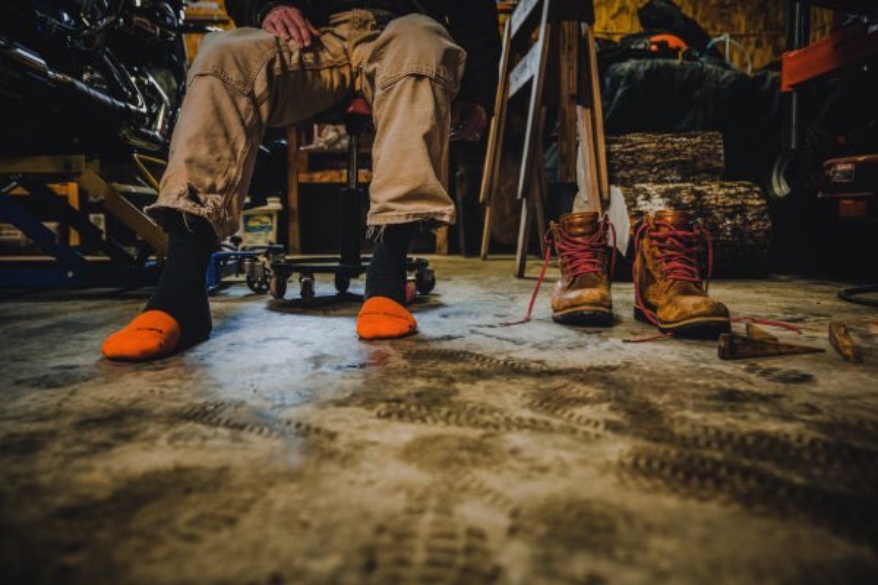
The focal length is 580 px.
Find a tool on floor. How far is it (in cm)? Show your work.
Pixel: (757, 347)
Edges: (717, 347), (823, 350)
Size in the image = sqrt((823 - 717)**2 + (350 - 347)**2) = 106 px
True size ~ 15.1 cm
Distance from the camera = focal length * true size / size in the image = 580 * 15.1 / 106 = 82.6 cm
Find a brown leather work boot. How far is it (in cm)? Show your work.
Pixel: (675, 278)
Edges: (656, 214), (691, 335)
Size in the image = sqrt((691 - 656)**2 + (335 - 214)**2) = 126 px
True size ~ 23.0 cm
Distance from the camera = focal length * true size / size in the image = 580 * 23.0 / 126 = 105.9 cm
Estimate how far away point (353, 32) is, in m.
1.077
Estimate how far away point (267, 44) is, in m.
0.988
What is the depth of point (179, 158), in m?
0.885
